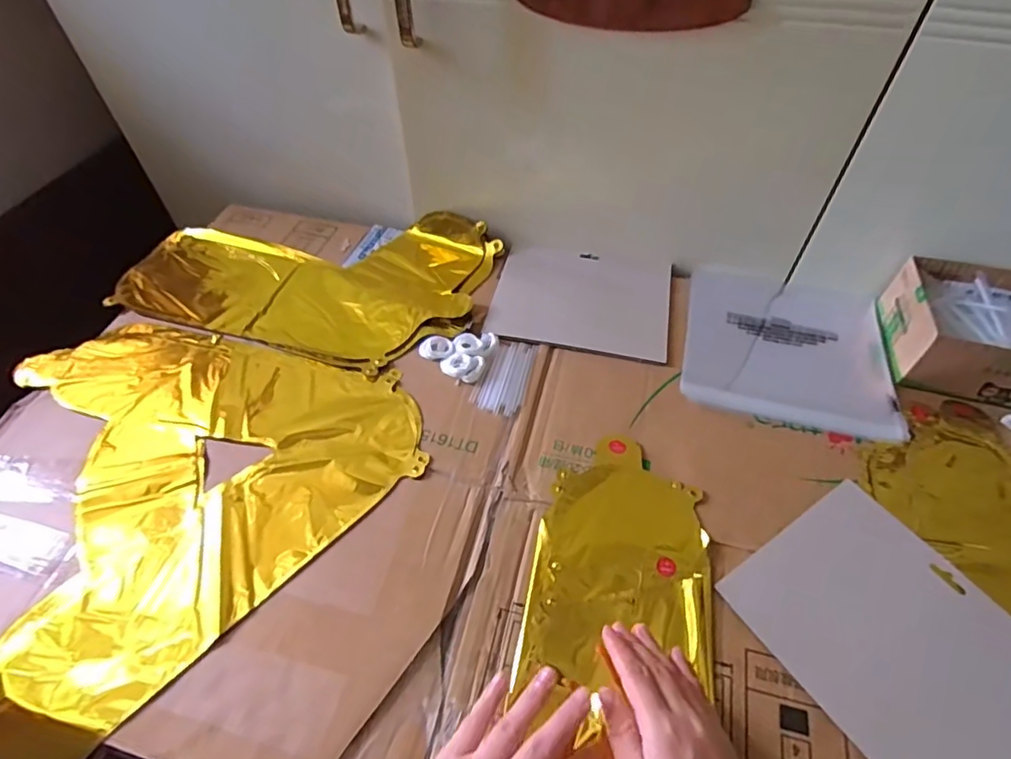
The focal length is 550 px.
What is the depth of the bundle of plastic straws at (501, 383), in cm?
55.9
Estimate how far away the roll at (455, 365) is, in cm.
55.8
